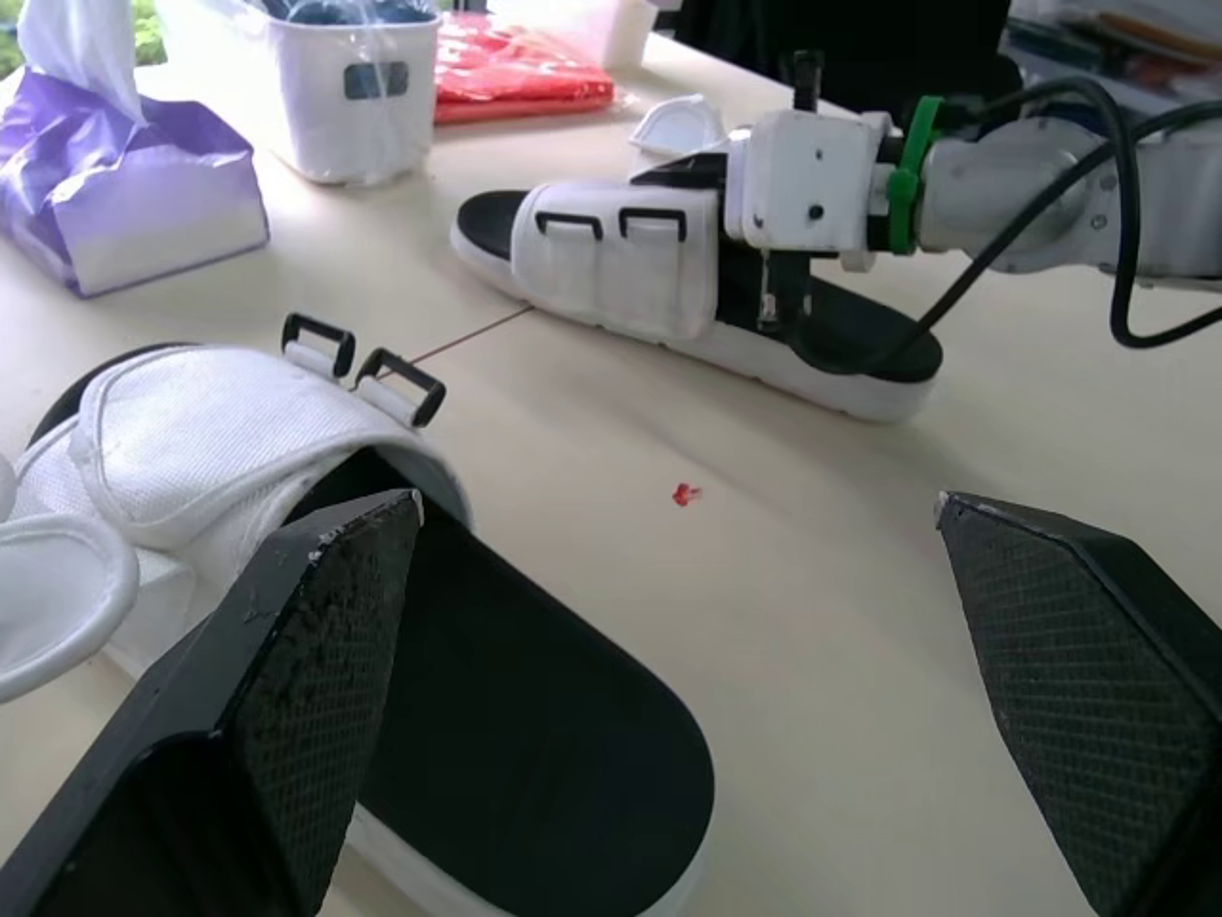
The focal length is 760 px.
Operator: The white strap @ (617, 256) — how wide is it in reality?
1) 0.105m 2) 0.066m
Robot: 2) 0.066m
